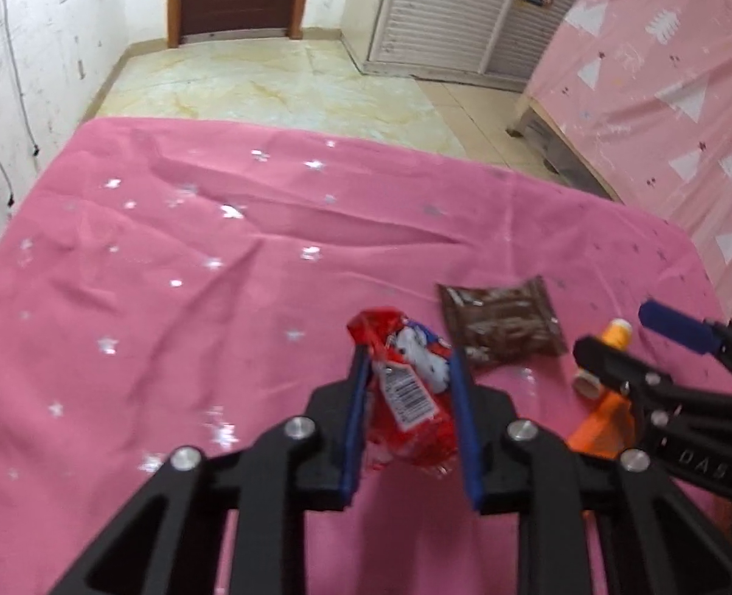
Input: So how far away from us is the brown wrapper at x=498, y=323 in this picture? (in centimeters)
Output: 17.3 centimeters
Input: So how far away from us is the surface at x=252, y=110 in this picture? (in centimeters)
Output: 151.4 centimeters
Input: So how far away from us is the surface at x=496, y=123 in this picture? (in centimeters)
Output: 182.4 centimeters
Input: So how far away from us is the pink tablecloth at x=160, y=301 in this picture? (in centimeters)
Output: 16.1 centimeters
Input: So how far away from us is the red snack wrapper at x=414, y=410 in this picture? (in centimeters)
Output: 10.5 centimeters
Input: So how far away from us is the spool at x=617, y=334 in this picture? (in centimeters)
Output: 18.3 centimeters
